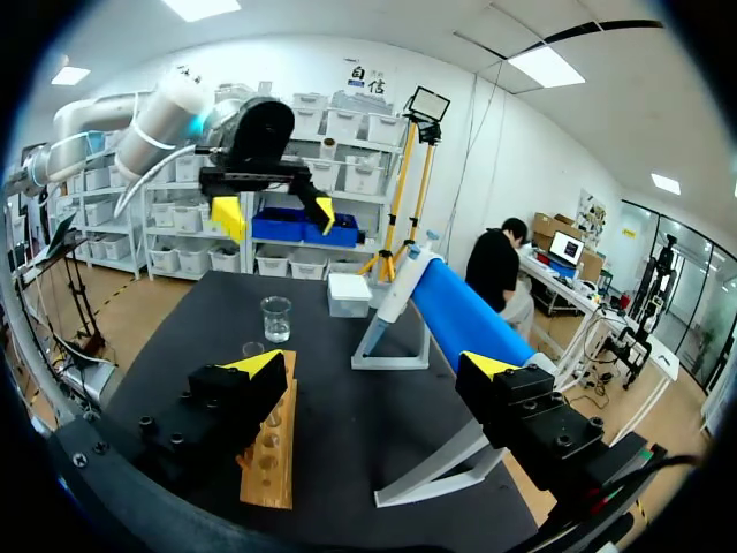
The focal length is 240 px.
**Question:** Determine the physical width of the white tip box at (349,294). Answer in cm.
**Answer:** Approximately 11.3 cm.

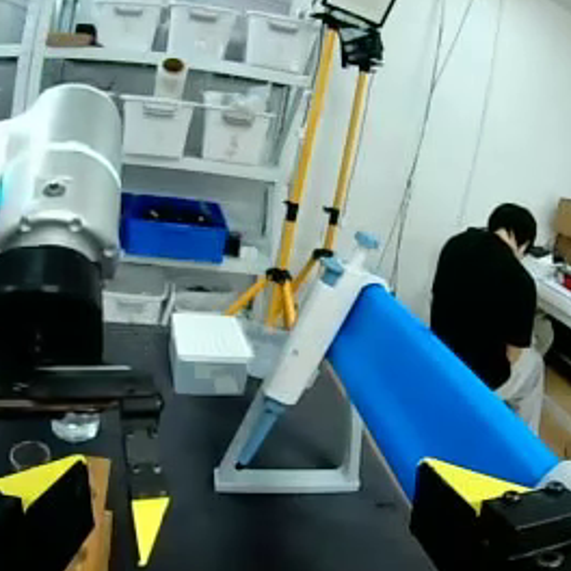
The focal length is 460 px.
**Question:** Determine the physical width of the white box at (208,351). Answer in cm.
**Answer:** Approximately 11.6 cm.

